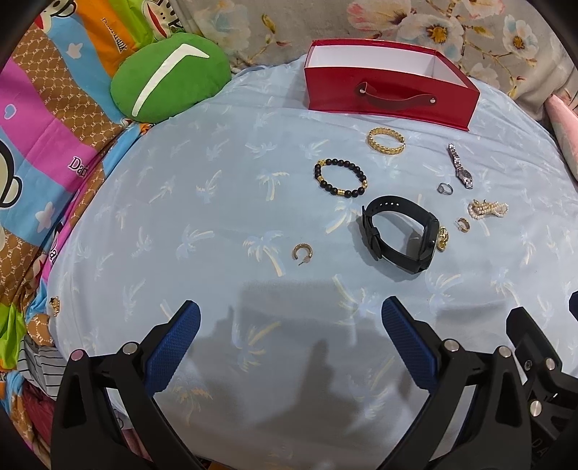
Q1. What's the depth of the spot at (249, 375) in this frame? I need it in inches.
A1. I'd say 6.1 in.

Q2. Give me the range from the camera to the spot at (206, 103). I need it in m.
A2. I'd say 0.474 m.

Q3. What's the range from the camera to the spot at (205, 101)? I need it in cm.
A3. Roughly 49.3 cm.

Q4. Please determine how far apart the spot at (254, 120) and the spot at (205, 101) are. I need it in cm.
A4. My estimate is 25.6 cm.

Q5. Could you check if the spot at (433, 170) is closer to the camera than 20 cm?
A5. no

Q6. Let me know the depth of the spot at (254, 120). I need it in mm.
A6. Maybe 366 mm.

